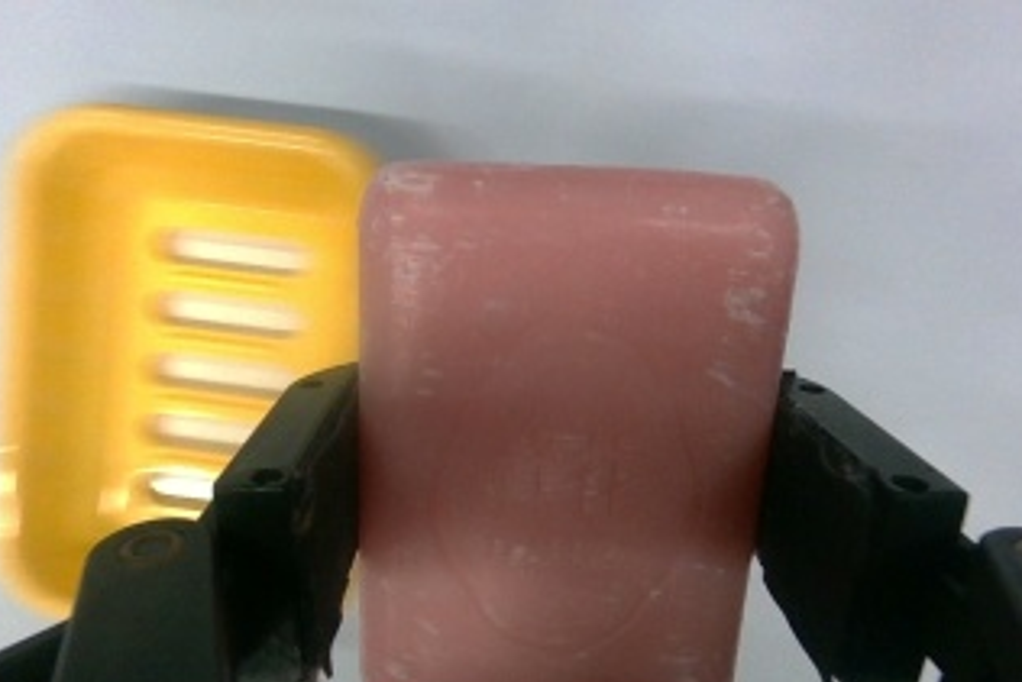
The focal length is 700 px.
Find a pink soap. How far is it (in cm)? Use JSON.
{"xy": [580, 289], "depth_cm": 7.4}
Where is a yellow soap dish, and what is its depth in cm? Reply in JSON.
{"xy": [179, 292], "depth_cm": 19.4}
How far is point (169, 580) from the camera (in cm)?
6.0
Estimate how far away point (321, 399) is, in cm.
8.4
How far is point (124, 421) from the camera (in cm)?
19.7
